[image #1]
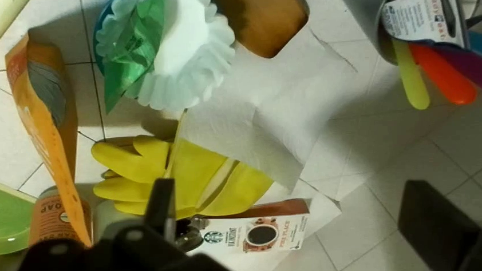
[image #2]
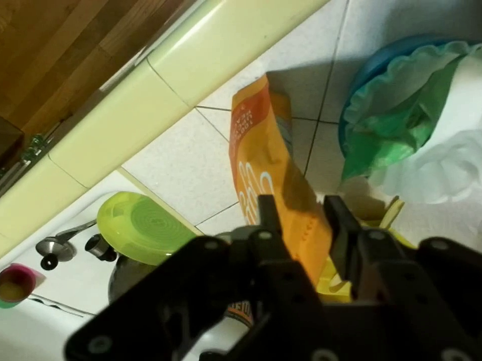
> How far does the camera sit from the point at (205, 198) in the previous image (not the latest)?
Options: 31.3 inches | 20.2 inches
20.2 inches
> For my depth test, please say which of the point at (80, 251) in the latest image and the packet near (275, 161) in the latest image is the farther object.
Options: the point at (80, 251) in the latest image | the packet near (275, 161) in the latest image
the point at (80, 251) in the latest image
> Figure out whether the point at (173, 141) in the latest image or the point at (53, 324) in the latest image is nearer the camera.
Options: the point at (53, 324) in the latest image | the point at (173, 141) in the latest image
the point at (173, 141) in the latest image
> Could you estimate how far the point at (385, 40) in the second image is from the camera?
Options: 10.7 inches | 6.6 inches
10.7 inches
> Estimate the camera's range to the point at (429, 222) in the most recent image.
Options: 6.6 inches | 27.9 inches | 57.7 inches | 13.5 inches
13.5 inches
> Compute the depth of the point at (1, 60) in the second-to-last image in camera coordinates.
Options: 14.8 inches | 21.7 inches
14.8 inches
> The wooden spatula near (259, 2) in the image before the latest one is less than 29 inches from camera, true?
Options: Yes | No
Yes
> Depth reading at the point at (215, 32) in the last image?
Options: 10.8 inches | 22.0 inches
10.8 inches
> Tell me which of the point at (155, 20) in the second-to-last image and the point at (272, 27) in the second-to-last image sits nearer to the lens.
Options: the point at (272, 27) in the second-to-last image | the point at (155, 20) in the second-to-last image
the point at (155, 20) in the second-to-last image
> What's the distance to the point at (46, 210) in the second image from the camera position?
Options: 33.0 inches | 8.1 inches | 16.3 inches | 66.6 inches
16.3 inches
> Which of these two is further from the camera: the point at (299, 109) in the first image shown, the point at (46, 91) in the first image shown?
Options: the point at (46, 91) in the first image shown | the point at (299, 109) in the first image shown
the point at (299, 109) in the first image shown
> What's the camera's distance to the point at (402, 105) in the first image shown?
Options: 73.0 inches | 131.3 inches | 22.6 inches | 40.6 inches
22.6 inches
